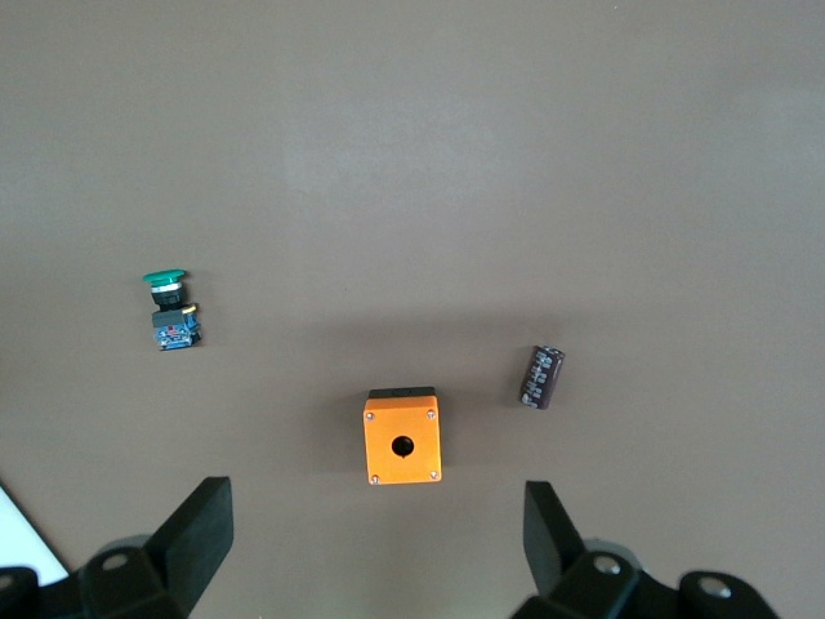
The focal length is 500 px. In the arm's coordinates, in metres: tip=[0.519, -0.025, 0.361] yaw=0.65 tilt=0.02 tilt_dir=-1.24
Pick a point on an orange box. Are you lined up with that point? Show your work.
Orange box: at (402, 440)
Going straight down, the gripper lands at: (404, 319)
Offset right in the image ≈ -0.003 m
Offset up in the image ≈ -0.117 m
Image right, in the arm's axes = (cos(yaw), sin(yaw)) = (cos(0.65), sin(0.65)) = (0.796, 0.605)
Image up, in the arm's axes = (-sin(yaw), cos(yaw)) = (-0.605, 0.796)
Move = offset right · image right + offset up · image up = -0.003 · (0.796, 0.605) + (-0.117) · (-0.605, 0.796) = (0.068, -0.095) m
Goal = tip + move = (0.519, -0.025) + (0.068, -0.095) = (0.587, -0.120) m
Length of the move = √(0.068² + (-0.095)²) = 0.117 m
Lined up (within 0.02 m)? 0.117 ≥ 0.02, so no
